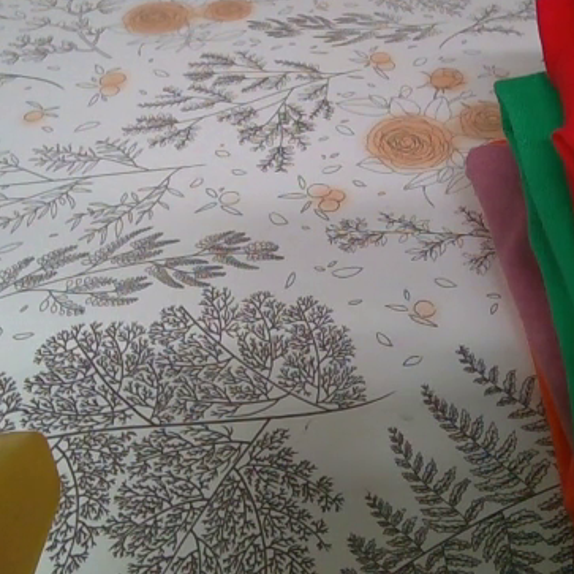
[request] If the green t-shirt near [565, 288] were shoved to the left across the picture, would it head toward the middle or the edge?
[reply] The middle.
[request] Does the left half of the photo contain more or less of the green t-shirt near [565, 288] than the right half?
[reply] Less.
